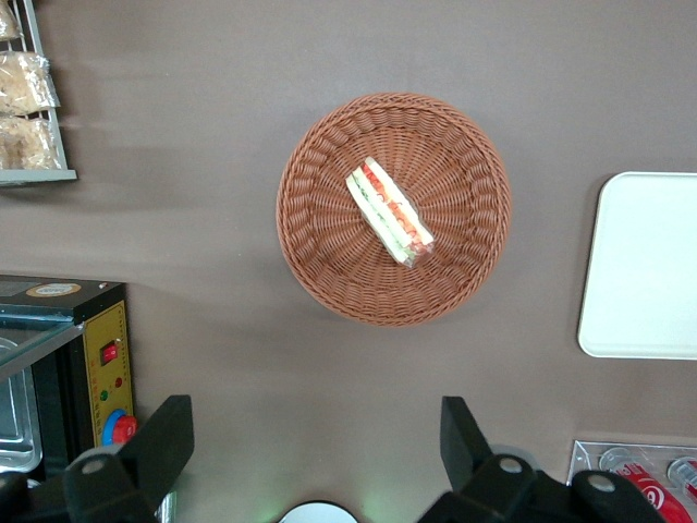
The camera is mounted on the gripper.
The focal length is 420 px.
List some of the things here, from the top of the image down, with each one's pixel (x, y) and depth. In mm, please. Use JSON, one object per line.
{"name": "gray wire rack", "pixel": [32, 22], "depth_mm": 532}
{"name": "bagged bread", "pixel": [26, 86], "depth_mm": 524}
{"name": "bagged bread", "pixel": [24, 143], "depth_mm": 535}
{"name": "round wicker basket", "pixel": [454, 175], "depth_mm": 556}
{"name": "wrapped sandwich", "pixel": [391, 216], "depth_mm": 485}
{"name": "white rectangular tray", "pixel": [640, 295], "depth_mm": 599}
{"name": "black toaster oven", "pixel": [66, 386], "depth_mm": 517}
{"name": "red soda can", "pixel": [619, 460], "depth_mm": 650}

